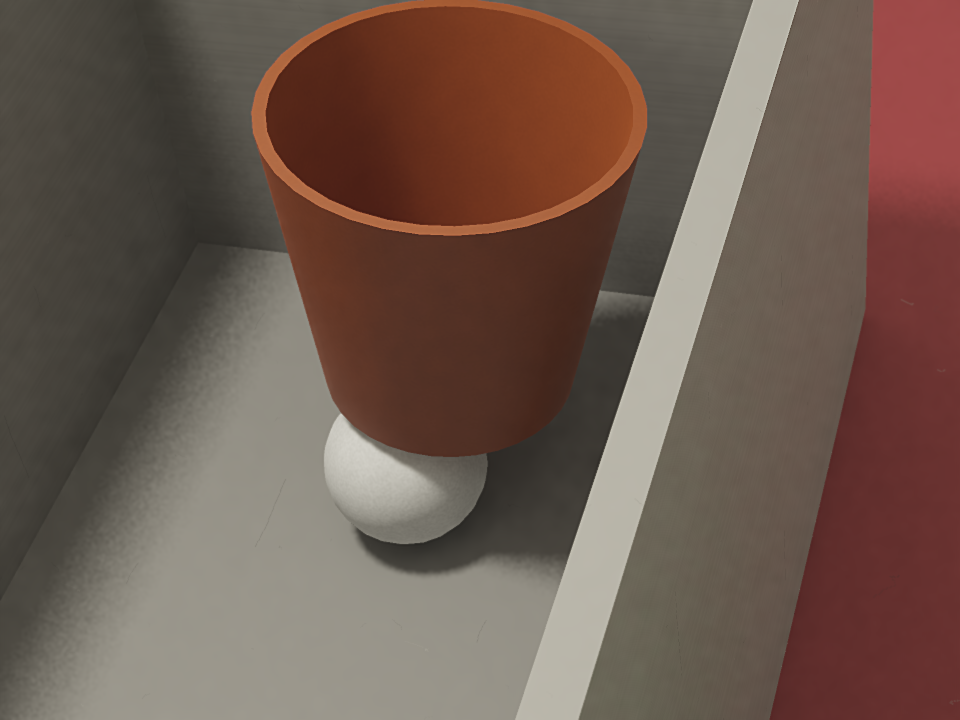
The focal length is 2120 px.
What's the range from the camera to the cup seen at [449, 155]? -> 51.2 cm
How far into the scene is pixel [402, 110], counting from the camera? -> 50.3 cm
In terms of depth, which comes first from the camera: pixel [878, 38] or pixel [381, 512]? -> pixel [381, 512]
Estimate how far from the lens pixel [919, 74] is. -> 64.4 cm
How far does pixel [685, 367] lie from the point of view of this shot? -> 32.6 cm
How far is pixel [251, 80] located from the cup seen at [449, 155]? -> 7.9 cm
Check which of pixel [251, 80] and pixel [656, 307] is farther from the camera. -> pixel [251, 80]
